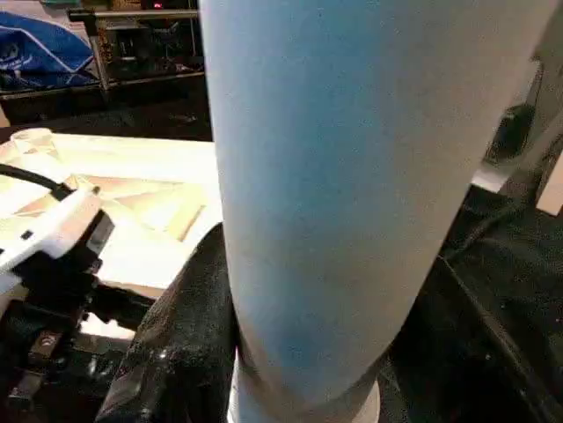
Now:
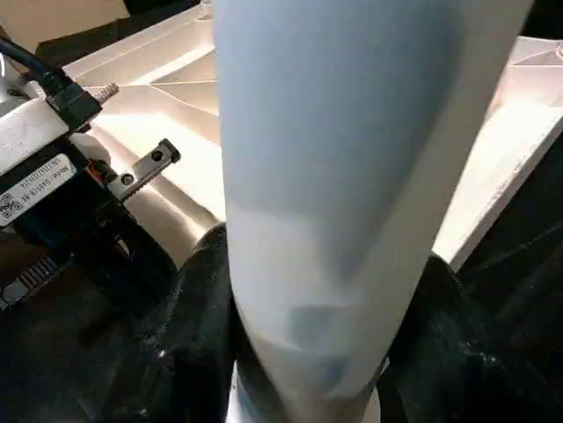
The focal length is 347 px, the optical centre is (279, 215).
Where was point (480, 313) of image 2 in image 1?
on the gripper
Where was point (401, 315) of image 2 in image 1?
on the gripper
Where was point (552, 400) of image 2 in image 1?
on the gripper
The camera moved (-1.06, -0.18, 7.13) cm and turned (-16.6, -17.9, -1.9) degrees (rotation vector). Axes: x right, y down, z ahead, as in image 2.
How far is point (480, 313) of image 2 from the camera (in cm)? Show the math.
In image 1: it moves with the camera, so can't triangulate
Depth ≈ 6.6 cm
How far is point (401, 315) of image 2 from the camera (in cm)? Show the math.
In image 1: it moves with the camera, so can't triangulate
Depth ≈ 7.0 cm
